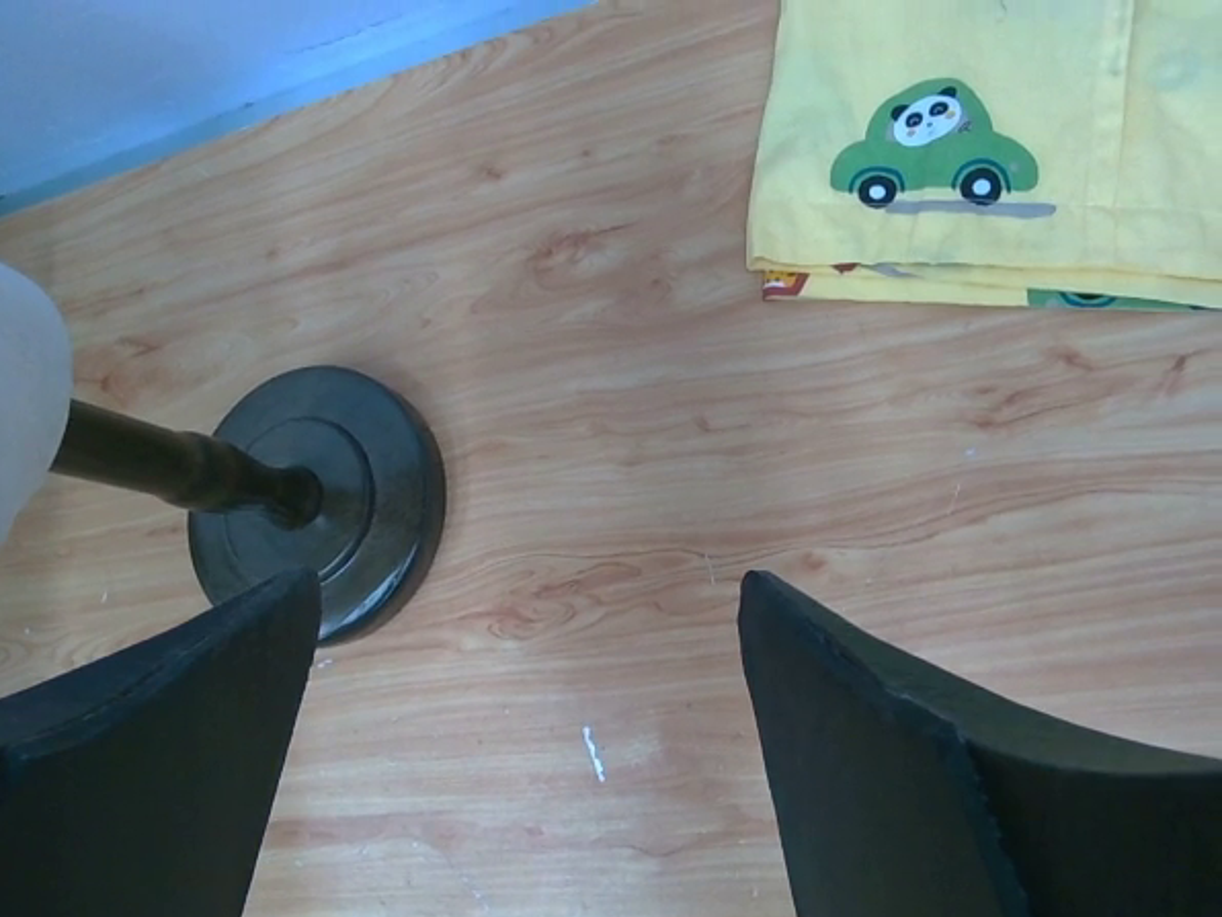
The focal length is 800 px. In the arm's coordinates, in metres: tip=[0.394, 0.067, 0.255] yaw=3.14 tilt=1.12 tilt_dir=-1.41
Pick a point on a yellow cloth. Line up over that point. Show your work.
Yellow cloth: pixel (1028, 144)
Where the gripper would land: (708, 642)
Error right in the picture ≈ 0.157 m
Error up in the picture ≈ 0.218 m
Picture right, in the arm's axes = (cos(yaw), sin(yaw)) = (cos(3.14), sin(3.14)) = (-1.000, 0.002)
Picture up, in the arm's axes = (-sin(yaw), cos(yaw)) = (-0.002, -1.000)
Move = error right × picture right + error up × picture up = 0.157 × (-1.000, 0.002) + 0.218 × (-0.002, -1.000) = (-0.157, -0.218) m
Goal = tip + move = (0.394, 0.067) + (-0.157, -0.218) = (0.237, -0.151) m
Distance to move = √((-0.157)² + (-0.218)²) = 0.269 m
Lined up before the move (within 0.02 m)? 0.269 ≥ 0.02, so no
